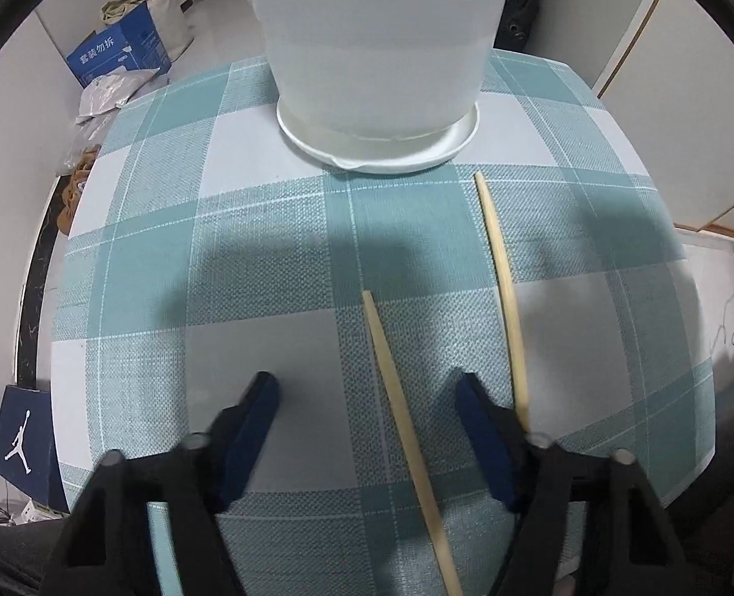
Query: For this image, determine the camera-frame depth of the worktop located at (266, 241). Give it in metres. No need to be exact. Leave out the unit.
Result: 0.15
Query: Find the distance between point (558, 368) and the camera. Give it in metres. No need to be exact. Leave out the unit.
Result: 0.13
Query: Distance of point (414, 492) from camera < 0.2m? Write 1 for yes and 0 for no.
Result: 1
